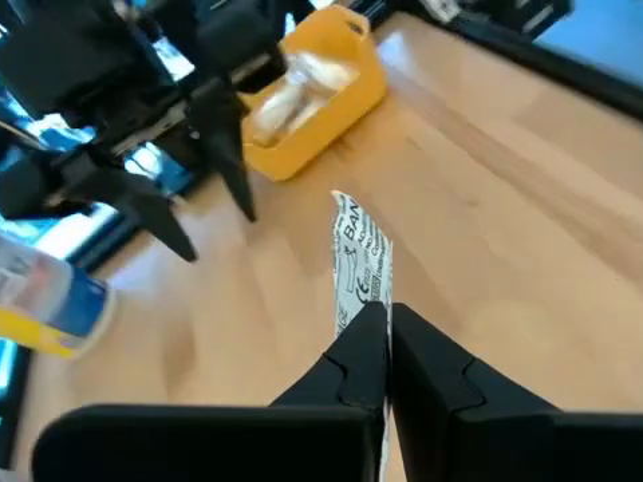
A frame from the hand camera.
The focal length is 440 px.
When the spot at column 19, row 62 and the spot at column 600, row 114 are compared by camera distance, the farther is the spot at column 600, row 114.
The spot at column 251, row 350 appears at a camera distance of 0.405 metres.
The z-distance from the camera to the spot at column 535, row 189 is 0.325 metres.
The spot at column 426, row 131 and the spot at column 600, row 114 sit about 0.152 metres from each other.
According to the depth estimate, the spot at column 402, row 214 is 0.388 metres from the camera.
